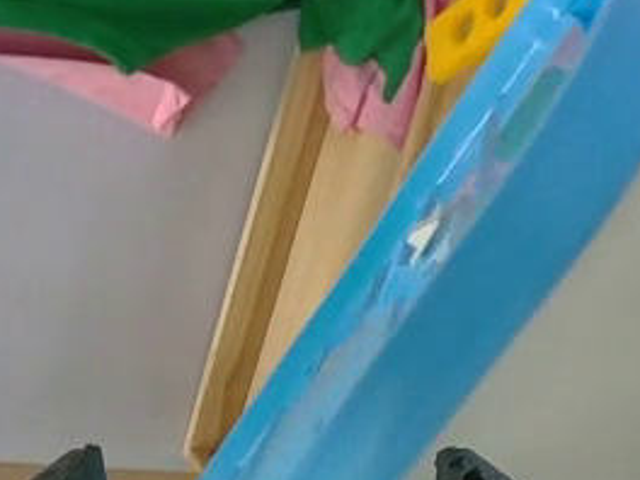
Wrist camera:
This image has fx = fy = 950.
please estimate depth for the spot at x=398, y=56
77.2 cm.
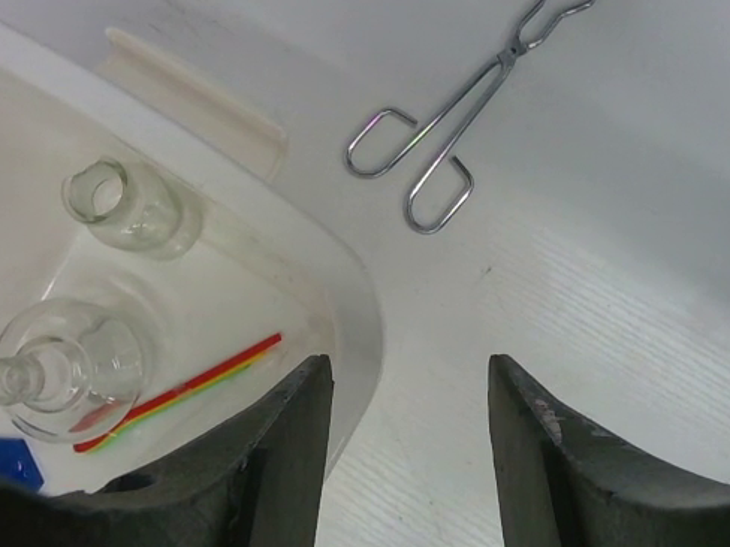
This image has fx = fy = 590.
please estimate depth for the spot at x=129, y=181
28.9 cm.
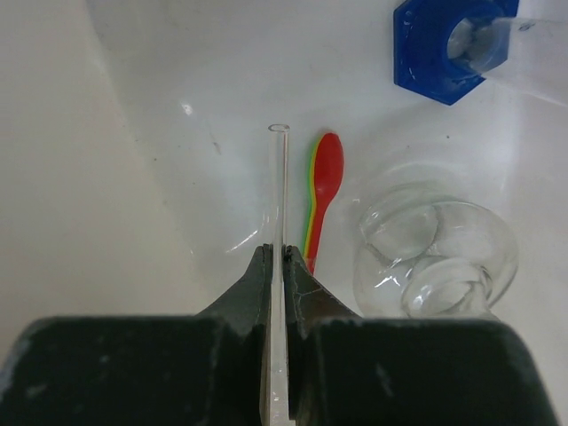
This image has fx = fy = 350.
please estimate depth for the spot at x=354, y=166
18.2 cm.
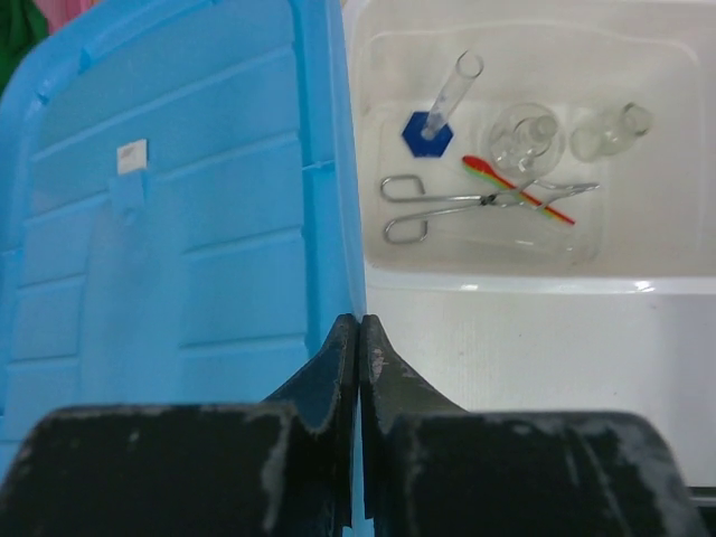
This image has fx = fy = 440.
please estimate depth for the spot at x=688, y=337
49.7 cm.
